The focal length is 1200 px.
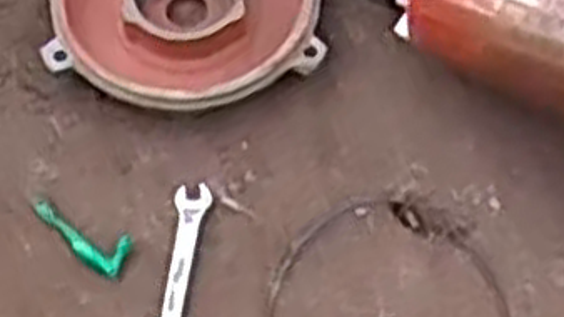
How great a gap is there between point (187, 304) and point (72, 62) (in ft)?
0.59

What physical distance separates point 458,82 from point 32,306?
0.32m

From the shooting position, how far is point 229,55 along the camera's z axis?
2.691 feet

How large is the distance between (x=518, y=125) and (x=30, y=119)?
0.33 metres

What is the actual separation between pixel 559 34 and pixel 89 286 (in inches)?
12.76

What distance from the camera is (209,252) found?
765 millimetres

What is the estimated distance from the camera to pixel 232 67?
2.687 ft

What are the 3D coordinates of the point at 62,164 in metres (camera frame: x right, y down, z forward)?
(-0.145, 0.004, 0.790)

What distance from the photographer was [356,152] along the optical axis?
0.81 meters

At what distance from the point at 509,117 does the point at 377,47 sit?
0.10 m

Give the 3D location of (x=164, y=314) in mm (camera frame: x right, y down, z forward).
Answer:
(-73, 96, 743)

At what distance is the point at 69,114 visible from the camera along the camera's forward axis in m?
0.81

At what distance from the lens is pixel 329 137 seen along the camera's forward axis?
2.670 feet

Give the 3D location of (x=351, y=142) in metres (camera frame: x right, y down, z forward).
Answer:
(0.046, -0.011, 0.811)

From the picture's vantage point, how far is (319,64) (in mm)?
824

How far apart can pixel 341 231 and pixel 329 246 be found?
0.041 feet

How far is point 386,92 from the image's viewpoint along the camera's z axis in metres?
0.82

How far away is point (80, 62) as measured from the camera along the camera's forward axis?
0.79 m
